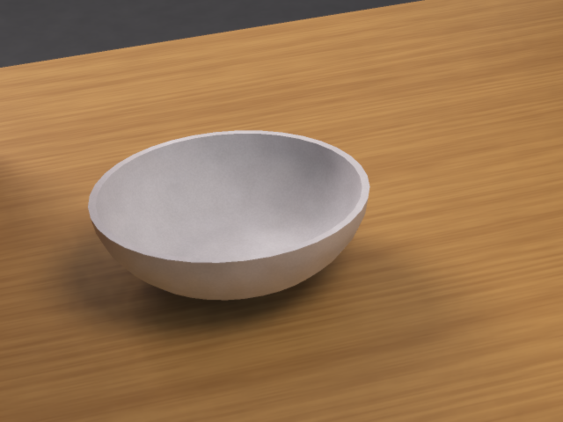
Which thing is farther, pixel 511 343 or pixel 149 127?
pixel 149 127

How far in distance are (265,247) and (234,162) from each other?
0.048 m

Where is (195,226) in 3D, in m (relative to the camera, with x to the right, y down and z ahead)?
(-0.036, 0.006, 0.619)

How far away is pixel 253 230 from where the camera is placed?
2.015 ft

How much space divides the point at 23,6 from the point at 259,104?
113.15 inches

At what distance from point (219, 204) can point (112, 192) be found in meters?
0.050

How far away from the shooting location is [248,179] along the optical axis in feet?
2.067

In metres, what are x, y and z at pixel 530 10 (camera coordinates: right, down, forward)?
(0.139, -0.112, 0.826)

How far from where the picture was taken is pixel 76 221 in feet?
2.096

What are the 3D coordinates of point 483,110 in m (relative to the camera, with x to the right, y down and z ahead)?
(0.098, -0.049, 0.715)

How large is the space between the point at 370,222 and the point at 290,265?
89 millimetres

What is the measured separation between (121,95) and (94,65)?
46 mm

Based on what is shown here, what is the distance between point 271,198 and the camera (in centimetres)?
62.5

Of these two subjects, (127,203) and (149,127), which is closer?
(127,203)

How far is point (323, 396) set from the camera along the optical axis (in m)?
0.515

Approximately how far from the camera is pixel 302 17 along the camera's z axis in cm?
334.9

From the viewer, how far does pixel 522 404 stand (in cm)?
50.5

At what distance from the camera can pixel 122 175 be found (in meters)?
0.608

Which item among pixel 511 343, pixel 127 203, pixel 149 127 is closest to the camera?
pixel 511 343

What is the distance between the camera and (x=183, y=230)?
0.616 metres

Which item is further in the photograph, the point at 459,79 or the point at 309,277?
the point at 459,79

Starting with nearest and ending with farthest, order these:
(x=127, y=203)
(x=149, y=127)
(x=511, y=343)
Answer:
1. (x=511, y=343)
2. (x=127, y=203)
3. (x=149, y=127)

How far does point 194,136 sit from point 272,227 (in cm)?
5.2
